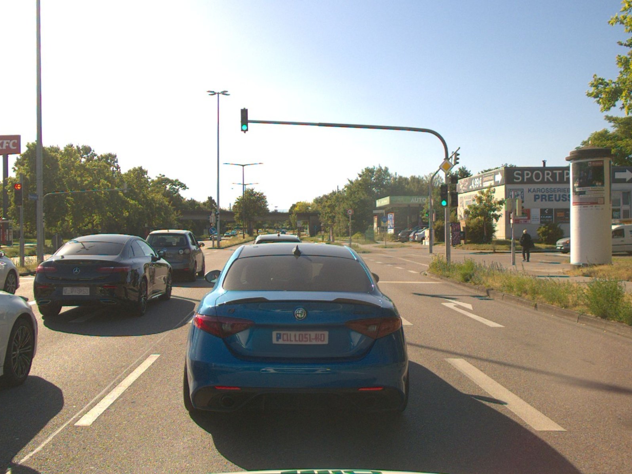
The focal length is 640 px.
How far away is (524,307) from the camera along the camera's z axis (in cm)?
1409

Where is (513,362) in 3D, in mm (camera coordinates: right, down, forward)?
(2433, 1470, 7937)

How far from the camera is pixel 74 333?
9.54 meters

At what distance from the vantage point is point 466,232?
56260mm

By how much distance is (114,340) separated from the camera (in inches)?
354

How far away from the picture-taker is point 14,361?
612 cm

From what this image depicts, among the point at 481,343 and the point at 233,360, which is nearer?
the point at 233,360

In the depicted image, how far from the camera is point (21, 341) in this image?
6243 mm

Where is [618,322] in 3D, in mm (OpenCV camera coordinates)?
(5040, 1357, 10782)

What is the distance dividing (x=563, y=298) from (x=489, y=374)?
22.1 ft

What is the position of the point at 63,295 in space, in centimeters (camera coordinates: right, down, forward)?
(-418, 92, 1044)

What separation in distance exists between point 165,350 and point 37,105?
2005 cm

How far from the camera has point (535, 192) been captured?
56168 millimetres

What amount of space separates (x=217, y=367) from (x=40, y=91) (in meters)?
23.9

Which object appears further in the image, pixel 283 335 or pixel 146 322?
pixel 146 322

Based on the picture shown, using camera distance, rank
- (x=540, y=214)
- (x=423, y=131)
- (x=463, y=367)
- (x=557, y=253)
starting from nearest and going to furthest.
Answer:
(x=463, y=367), (x=423, y=131), (x=557, y=253), (x=540, y=214)

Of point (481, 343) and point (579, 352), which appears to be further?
point (481, 343)

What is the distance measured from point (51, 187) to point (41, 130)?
47.7m

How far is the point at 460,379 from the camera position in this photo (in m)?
6.93

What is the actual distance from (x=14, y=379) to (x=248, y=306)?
9.64 feet

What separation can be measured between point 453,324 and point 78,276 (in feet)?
21.0

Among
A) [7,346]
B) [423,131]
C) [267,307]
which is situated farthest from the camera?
[423,131]

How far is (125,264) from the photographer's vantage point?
10.8m
